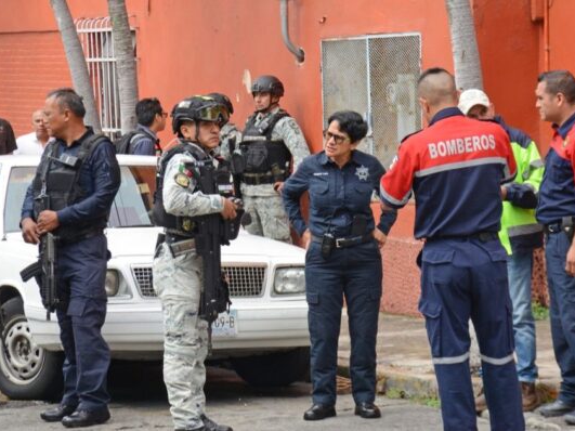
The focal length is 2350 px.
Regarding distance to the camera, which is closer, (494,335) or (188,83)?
(494,335)

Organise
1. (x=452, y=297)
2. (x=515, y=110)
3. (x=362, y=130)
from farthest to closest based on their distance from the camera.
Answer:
(x=515, y=110) → (x=362, y=130) → (x=452, y=297)

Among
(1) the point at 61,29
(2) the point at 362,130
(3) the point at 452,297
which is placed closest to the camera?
(3) the point at 452,297

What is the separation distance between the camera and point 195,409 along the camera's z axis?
43.6ft

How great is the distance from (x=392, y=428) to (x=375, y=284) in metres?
1.04

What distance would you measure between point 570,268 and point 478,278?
4.16 ft

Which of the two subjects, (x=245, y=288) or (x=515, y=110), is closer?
(x=245, y=288)

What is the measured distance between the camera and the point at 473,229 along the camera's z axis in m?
11.7

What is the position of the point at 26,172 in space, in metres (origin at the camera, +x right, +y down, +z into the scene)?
(-1.86, -0.30, 16.77)

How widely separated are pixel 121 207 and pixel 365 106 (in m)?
5.44

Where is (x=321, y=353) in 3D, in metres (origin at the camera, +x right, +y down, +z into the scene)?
(0.20, 0.84, 14.26)

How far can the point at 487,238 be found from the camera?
11763 millimetres

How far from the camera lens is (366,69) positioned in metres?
21.5

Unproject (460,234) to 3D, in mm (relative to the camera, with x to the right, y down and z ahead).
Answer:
(862, 94, 11683)

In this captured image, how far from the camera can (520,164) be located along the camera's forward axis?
46.3 ft

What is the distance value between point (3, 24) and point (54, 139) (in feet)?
59.2

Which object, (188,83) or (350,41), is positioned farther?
(188,83)

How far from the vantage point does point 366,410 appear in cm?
1421

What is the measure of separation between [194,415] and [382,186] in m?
2.13

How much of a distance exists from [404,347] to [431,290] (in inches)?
231

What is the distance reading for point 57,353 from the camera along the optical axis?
1532 centimetres

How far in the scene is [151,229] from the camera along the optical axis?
53.3 ft

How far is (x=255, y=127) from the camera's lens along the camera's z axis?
67.7 ft
